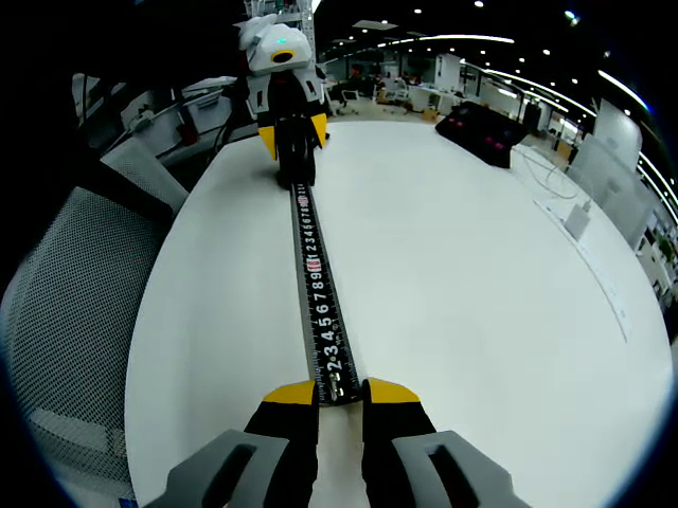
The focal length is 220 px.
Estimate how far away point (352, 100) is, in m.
3.33
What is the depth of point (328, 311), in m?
0.15
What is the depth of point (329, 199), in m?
0.25
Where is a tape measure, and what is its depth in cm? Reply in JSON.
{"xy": [328, 346], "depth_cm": 13.4}
